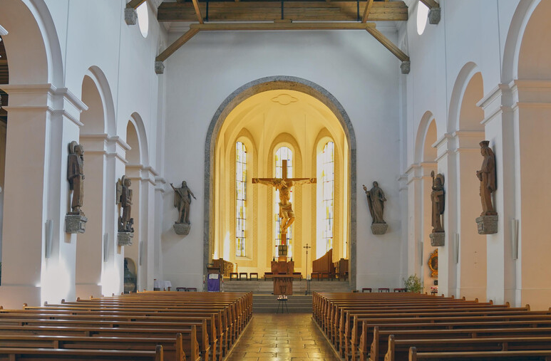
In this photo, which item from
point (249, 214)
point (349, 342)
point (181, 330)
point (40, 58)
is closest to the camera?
point (181, 330)

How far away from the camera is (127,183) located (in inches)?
557

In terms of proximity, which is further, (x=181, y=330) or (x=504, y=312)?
(x=504, y=312)

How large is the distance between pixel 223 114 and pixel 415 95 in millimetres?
5442

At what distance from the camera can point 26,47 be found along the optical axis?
983cm

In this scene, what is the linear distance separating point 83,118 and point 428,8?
25.7 feet

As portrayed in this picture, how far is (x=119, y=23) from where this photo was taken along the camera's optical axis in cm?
1380

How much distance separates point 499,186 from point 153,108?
10.5 metres

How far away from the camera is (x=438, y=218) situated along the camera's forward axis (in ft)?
43.3

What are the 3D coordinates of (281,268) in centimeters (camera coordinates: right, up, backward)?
(16, -244, -1834)

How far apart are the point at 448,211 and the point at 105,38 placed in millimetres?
7436

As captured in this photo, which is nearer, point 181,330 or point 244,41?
point 181,330

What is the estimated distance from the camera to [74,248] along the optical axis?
426 inches

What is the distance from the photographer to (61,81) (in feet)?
33.5

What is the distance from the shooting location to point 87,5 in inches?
455

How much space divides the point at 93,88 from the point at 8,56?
288 cm

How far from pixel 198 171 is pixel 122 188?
4.71 m

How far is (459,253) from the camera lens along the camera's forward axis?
12.2 meters

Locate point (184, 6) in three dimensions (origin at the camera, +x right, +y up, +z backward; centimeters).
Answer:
(-243, 466, -1763)

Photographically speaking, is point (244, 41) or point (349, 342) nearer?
point (349, 342)

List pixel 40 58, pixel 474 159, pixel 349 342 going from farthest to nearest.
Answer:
pixel 474 159, pixel 40 58, pixel 349 342

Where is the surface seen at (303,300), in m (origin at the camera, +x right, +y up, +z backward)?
(0.74, -3.21, -17.59)

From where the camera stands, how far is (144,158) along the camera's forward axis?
16.8 metres
